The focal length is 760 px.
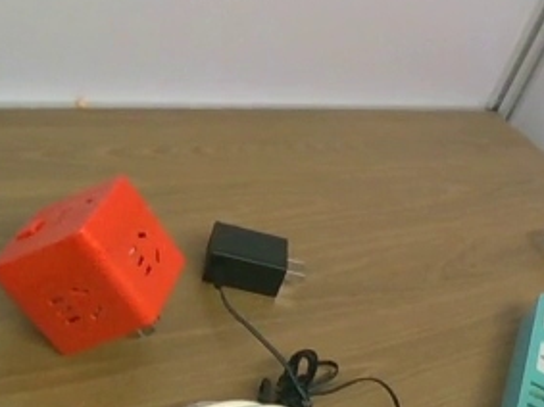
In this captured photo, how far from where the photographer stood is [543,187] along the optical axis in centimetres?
76.2

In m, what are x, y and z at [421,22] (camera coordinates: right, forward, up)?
(0.156, 0.785, 0.188)

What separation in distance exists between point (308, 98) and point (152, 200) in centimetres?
27.6

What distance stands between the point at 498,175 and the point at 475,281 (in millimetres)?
208

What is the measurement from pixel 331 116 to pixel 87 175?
10.90 inches

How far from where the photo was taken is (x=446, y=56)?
2.747 feet

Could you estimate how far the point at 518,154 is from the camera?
0.814 metres

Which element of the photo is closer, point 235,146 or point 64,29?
point 64,29

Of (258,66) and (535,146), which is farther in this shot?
(535,146)

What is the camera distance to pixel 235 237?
49.0 centimetres

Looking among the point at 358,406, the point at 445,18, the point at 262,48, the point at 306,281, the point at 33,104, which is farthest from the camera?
the point at 445,18

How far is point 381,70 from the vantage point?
2.610 feet

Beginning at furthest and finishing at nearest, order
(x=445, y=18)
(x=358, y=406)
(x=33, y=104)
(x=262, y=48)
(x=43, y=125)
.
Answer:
(x=445, y=18) > (x=262, y=48) > (x=33, y=104) > (x=43, y=125) > (x=358, y=406)

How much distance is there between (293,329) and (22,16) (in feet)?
0.967

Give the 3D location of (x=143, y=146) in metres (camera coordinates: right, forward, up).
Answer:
(-0.093, 0.591, 0.041)

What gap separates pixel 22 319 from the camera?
417 mm

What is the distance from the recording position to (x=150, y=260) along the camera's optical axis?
15.60 inches

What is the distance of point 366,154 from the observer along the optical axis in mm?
697

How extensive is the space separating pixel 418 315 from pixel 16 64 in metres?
0.342

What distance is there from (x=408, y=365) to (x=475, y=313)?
0.313 ft

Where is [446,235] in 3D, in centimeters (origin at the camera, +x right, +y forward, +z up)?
(14.7, 62.2, -2.6)

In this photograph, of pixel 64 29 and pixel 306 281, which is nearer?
pixel 306 281

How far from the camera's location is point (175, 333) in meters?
0.440
